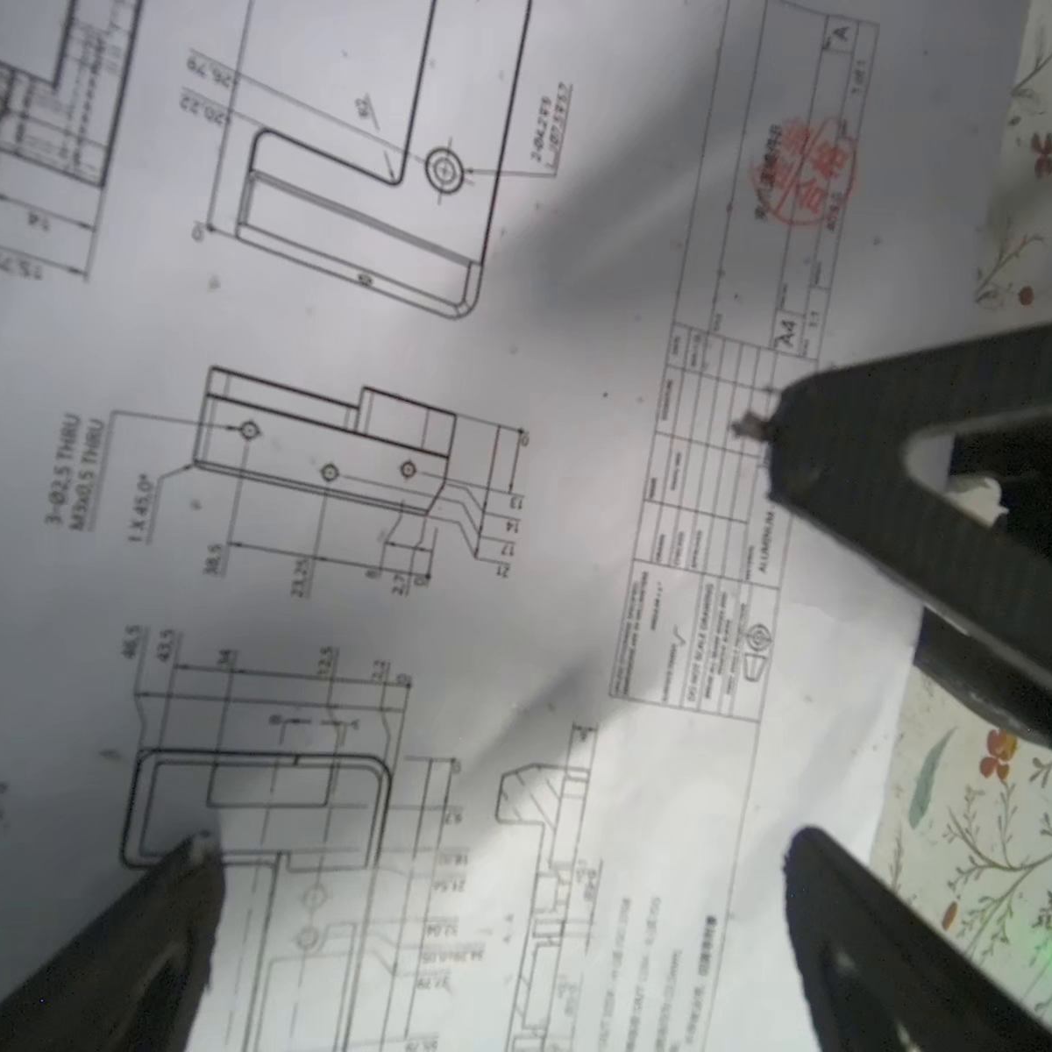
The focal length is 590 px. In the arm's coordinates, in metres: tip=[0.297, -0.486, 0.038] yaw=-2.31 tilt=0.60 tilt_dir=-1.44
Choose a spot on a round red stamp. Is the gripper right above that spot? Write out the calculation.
Round red stamp: at (808, 169)
Where the gripper would land: (451, 807)
Gap right in the picture ≈ 0.090 m
Gap up in the picture ≈ 0.130 m
Picture right, in the arm's axes = (cos(yaw), sin(yaw)) = (cos(-2.31), sin(-2.31)) = (-0.674, -0.739)
Picture up, in the arm's axes = (-sin(yaw), cos(yaw)) = (0.739, -0.674)
Move = gap right × picture right + gap up × picture up = 0.090 × (-0.674, -0.739) + 0.130 × (0.739, -0.674) = (0.035, -0.154) m
New position = tip + move = (0.297, -0.486) + (0.035, -0.154) = (0.332, -0.640) m
Distance to move = √(0.035² + (-0.154)²) = 0.158 m
Lined up (within 0.02 m)? 0.158 ≥ 0.02, so no
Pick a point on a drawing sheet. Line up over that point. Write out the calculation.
Drawing sheet: at (223, 348)
Where the gripper would land: (451, 807)
Gap right in the picture ≈ -0.039 m
Gap up in the picture ≈ 0.078 m
Picture right, in the arm's axes = (cos(yaw), sin(yaw)) = (cos(-2.31), sin(-2.31)) = (-0.674, -0.739)
Picture up, in the arm's axes = (-sin(yaw), cos(yaw)) = (0.739, -0.674)
Move = gap right × picture right + gap up × picture up = -0.039 × (-0.674, -0.739) + 0.078 × (0.739, -0.674) = (0.084, -0.024) m
New position = tip + move = (0.297, -0.486) + (0.084, -0.024) = (0.381, -0.510) m
Distance to move = √(0.084² + (-0.024)²) = 0.087 m
Lined up before moving (within 0.02 m)? 0.087 ≥ 0.02, so no
